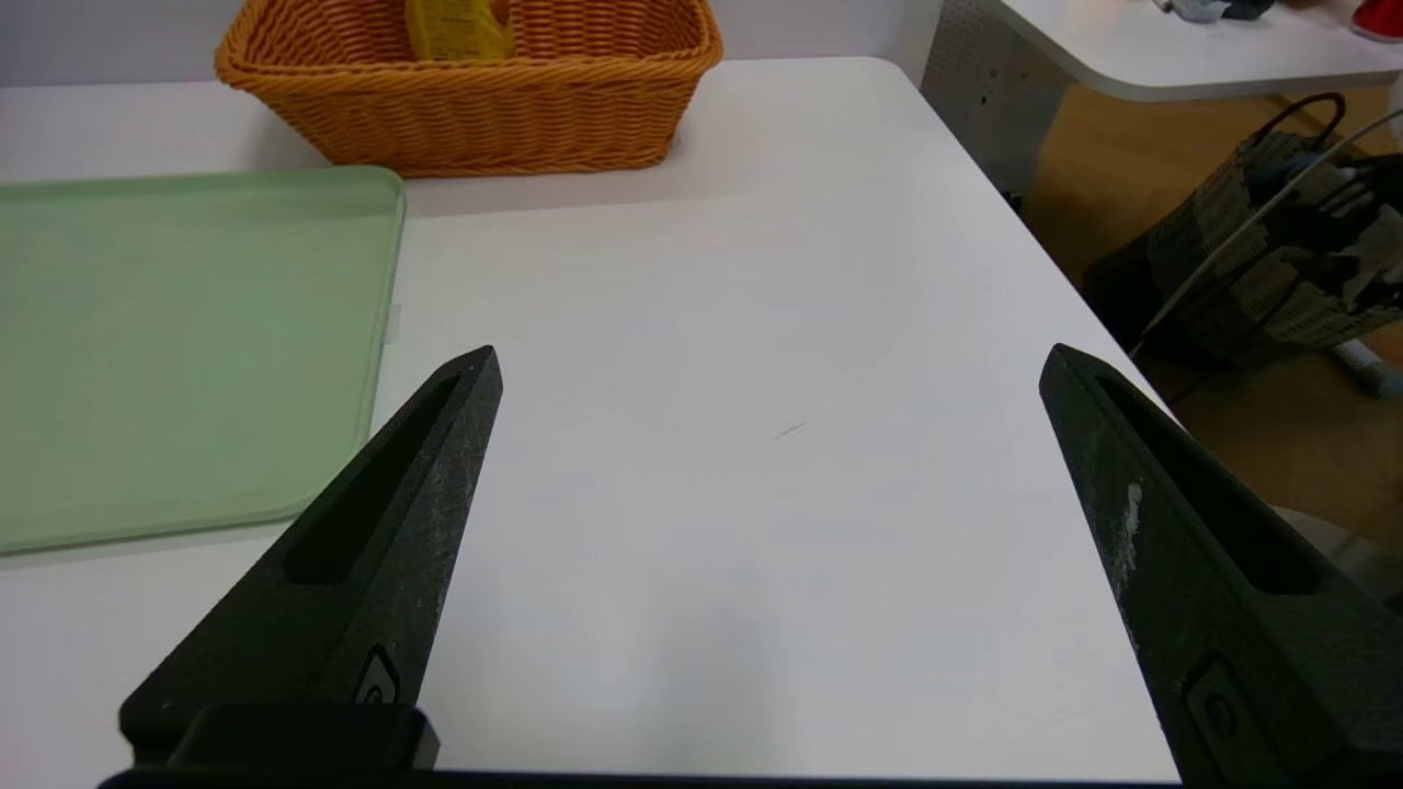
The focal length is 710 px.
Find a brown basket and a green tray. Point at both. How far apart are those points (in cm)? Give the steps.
Brown basket: at (572, 107), depth ≈ 43.7 cm
Green tray: at (197, 283), depth ≈ 39.7 cm
Difference across the image ≈ 23.4 cm
Depth difference = 43.7 − 39.7 = 4.0 cm
Total distance = √(difference across the image² + depth difference²) = √(23.4² + 4.0²) = 23.7 cm
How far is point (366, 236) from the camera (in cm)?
43.1
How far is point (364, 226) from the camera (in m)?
0.44
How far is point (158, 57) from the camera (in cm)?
54.1
